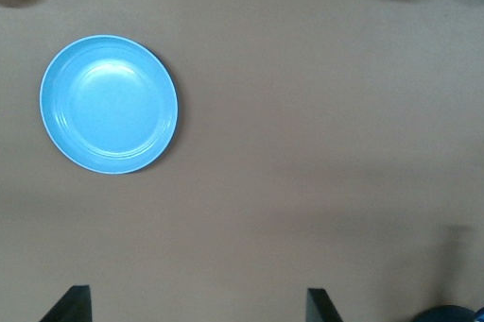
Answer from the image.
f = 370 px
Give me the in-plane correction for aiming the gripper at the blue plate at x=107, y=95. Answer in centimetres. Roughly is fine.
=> 16 cm to the left, then 12 cm up
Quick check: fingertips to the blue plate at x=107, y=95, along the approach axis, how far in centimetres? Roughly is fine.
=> 39 cm
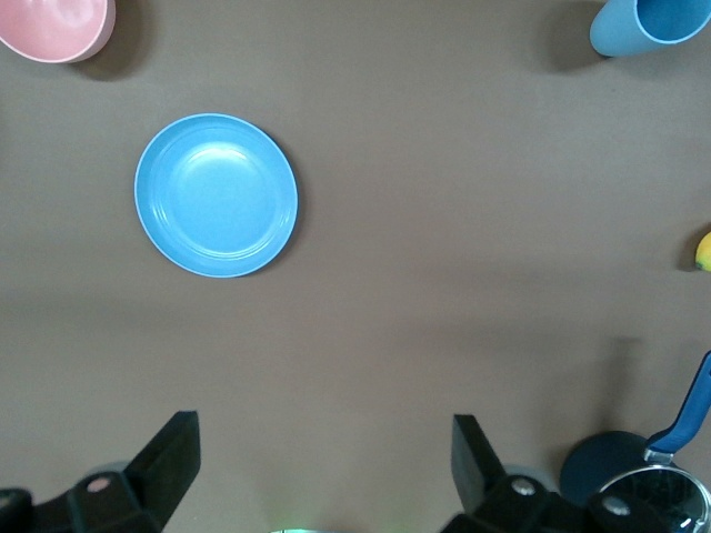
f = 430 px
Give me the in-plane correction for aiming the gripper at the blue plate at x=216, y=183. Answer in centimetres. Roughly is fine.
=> 16 cm to the left, then 12 cm up
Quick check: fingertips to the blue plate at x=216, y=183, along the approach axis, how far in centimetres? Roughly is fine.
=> 39 cm
